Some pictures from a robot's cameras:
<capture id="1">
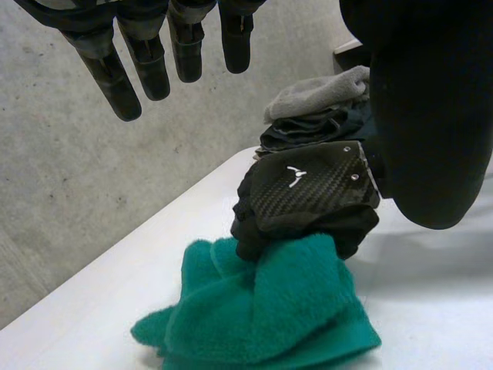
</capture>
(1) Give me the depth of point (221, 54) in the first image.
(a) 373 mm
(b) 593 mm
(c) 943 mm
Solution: c
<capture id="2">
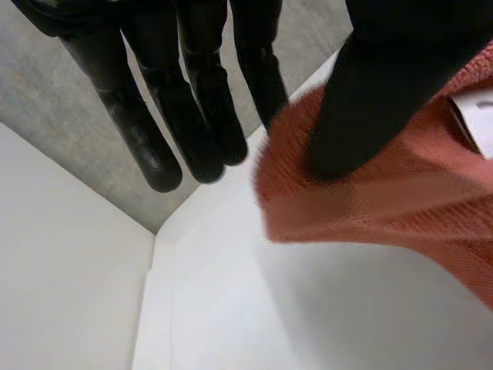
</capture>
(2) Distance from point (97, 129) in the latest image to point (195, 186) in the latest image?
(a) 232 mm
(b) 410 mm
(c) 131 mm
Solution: a
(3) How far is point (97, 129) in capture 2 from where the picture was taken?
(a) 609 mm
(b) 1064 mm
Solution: a
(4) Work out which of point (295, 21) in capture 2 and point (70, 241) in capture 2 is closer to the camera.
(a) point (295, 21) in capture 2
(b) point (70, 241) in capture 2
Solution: b
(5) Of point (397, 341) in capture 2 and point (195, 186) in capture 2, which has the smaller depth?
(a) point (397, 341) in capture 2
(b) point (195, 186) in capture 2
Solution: a
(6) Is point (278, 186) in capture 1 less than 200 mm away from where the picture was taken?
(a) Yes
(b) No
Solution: b
